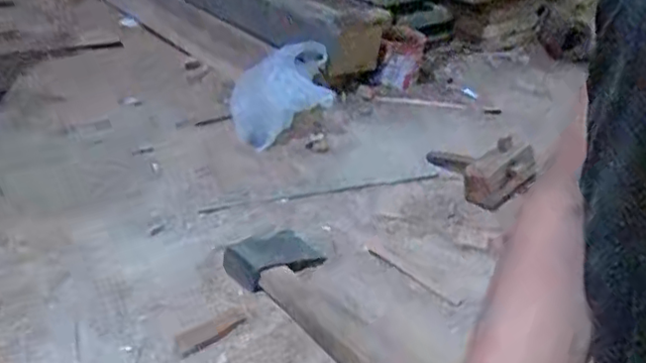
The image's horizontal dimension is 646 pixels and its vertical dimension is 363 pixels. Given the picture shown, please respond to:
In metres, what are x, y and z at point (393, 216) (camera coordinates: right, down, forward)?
(0.092, 0.046, 0.848)

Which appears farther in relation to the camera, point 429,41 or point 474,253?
point 429,41

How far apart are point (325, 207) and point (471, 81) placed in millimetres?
551

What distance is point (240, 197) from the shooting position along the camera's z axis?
83.3 centimetres

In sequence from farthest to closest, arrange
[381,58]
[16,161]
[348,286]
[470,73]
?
1. [470,73]
2. [381,58]
3. [16,161]
4. [348,286]

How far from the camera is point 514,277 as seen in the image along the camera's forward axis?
0.390 meters

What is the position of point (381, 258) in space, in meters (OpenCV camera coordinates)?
(0.069, 0.090, 0.765)

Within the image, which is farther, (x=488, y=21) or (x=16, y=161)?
(x=488, y=21)

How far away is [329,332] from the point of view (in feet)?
2.182

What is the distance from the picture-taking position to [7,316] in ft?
2.237

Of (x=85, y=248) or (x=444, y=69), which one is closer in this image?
(x=85, y=248)

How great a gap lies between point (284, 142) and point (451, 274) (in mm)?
328

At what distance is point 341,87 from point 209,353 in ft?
1.827

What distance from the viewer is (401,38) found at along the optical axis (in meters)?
1.183

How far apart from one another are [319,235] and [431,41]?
592 mm

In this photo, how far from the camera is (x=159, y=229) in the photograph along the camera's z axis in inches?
31.75

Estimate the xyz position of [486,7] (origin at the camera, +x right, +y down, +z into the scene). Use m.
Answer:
(0.341, -0.361, 1.354)

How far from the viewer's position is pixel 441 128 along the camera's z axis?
1.148 metres

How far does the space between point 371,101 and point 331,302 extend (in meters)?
0.488

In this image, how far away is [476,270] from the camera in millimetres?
781

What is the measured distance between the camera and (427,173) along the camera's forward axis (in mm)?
953

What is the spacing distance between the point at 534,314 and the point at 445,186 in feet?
1.803

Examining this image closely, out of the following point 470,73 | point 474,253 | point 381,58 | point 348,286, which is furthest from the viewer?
point 470,73
